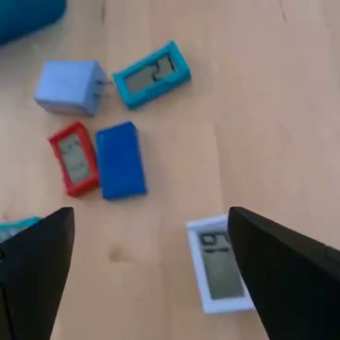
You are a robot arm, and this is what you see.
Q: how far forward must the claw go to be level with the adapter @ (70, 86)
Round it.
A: around 19 centimetres
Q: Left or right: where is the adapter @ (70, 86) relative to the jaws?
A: left
